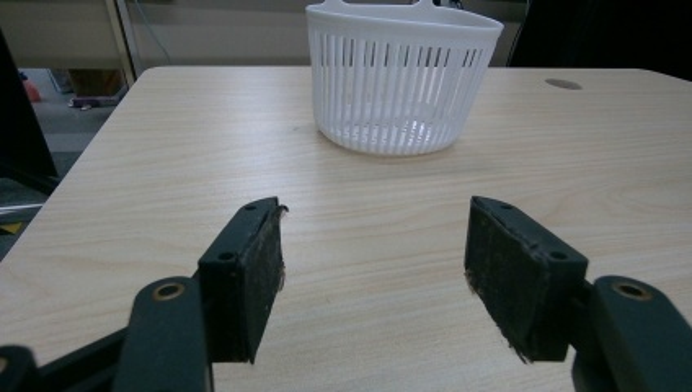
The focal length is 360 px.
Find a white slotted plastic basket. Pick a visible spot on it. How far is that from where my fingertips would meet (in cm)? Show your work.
Where the fingertips would meet: pixel (375, 220), depth ~ 11.4 cm
White slotted plastic basket: pixel (400, 56), depth ~ 22.9 cm
Forward = object depth - fingertip depth = 22.9 - 11.4 = 11.5 cm
Right of the fingertips ~ 2.6 cm
Down from the fingertips ~ -9.8 cm
Total distance = sqrt(forward**2 + right**2 + down**2) = sqrt(11.5**2 + 2.6**2 + (-9.8)**2) = 15.3 cm
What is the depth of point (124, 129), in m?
0.28
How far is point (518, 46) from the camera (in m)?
1.38
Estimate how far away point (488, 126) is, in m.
0.35
